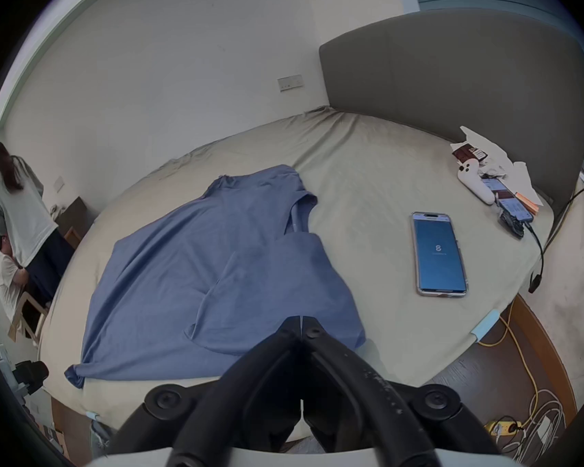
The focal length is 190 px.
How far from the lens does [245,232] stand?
36.3 centimetres

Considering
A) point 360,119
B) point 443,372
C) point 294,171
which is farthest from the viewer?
point 360,119

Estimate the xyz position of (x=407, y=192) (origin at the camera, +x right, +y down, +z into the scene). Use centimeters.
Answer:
(23.5, -8.4, 34.4)

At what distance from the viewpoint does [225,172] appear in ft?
2.16

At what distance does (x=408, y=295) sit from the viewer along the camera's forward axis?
0.680 feet

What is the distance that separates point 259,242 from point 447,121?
0.71m

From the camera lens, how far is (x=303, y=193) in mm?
383

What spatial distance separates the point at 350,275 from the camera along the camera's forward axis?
0.825ft

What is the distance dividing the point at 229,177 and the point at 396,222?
0.45 meters

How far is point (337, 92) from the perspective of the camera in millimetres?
1034

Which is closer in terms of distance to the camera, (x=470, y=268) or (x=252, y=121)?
(x=470, y=268)

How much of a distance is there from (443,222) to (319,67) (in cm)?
142.8

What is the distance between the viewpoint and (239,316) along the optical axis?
228 mm

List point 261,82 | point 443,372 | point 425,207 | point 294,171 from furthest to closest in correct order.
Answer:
point 261,82, point 294,171, point 425,207, point 443,372

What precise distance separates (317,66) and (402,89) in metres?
0.84

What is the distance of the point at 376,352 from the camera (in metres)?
0.17

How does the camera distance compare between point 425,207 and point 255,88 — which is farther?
point 255,88

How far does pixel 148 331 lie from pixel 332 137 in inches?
30.81

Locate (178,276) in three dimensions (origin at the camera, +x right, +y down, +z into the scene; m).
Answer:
(-0.216, 0.080, 0.326)

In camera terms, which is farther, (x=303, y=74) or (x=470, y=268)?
(x=303, y=74)

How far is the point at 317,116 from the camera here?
1.03 metres

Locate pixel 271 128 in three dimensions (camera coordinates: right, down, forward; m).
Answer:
(-0.130, -0.617, 1.041)

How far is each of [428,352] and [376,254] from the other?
15.5 centimetres
